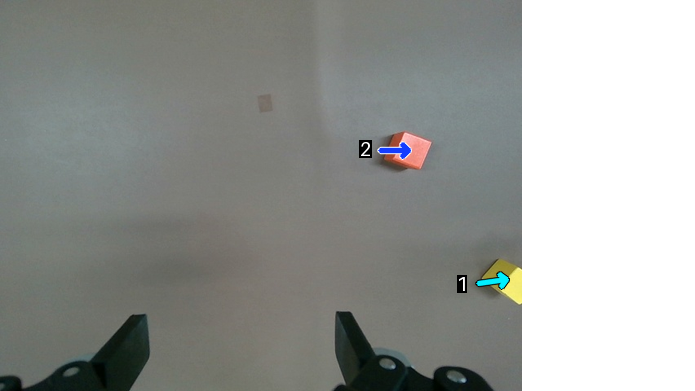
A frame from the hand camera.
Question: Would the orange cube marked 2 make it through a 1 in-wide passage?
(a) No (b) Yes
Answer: (a)

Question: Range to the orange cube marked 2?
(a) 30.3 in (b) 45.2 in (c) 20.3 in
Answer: (c)

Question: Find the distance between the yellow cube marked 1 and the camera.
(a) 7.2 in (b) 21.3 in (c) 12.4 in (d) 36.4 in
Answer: (b)

